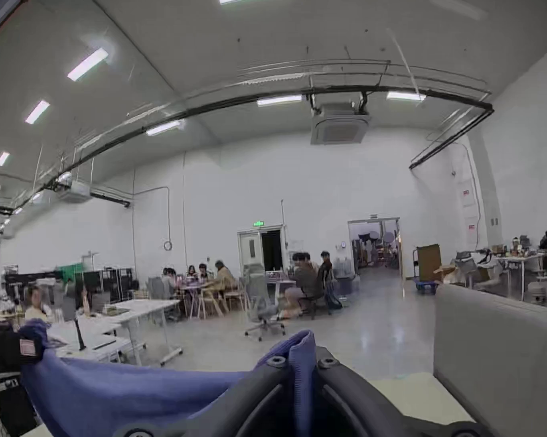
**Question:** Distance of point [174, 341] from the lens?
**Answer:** About 3.10 meters.

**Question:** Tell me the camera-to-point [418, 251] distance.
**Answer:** About 4.46 meters.

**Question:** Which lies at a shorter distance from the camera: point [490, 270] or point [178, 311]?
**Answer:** Point [490, 270].

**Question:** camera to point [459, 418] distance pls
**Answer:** About 0.42 meters.

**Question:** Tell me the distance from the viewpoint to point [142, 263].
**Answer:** About 7.51 meters.

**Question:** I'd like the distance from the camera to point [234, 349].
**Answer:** About 2.73 meters.

